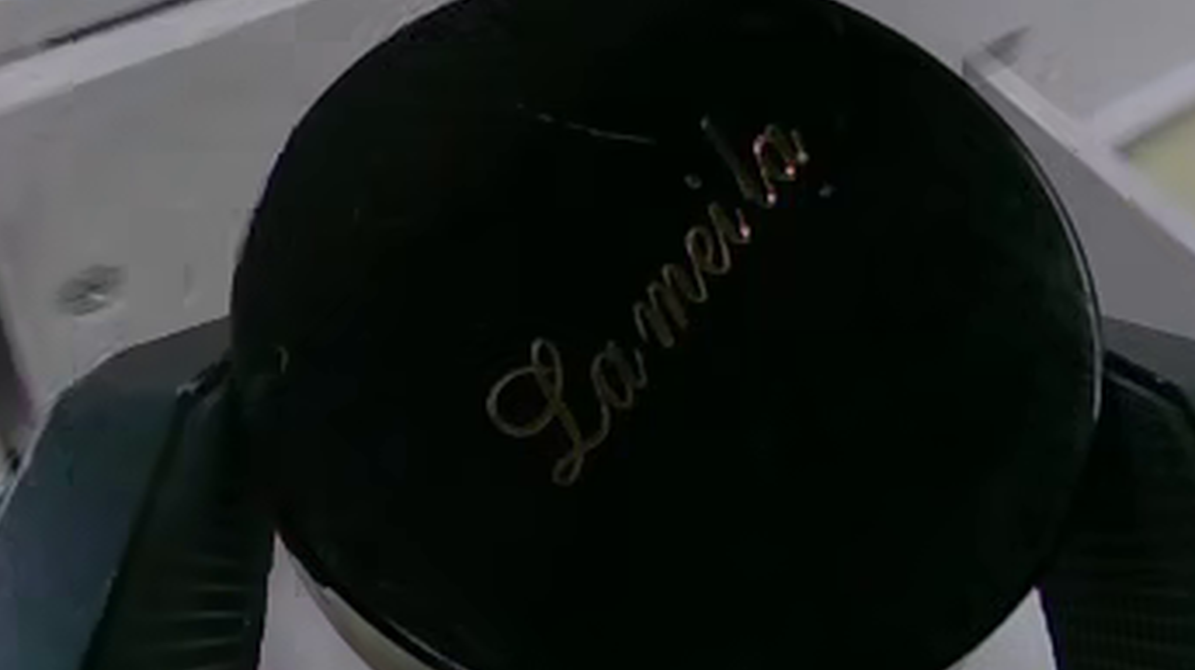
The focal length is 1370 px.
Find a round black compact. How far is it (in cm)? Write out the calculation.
Location: (668, 355)
Edge pixels: (361, 64), (958, 660)
Size in the image = sqrt((958 - 361)^2 + (660 - 64)^2) = 844 px
Physical size ≈ 4.9 cm
Distance = focal length * physical size / size in the image = 1370 * 4.9 / 844 = 8.0 cm
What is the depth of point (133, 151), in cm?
11.3
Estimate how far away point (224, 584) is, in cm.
7.8
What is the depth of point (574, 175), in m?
0.084
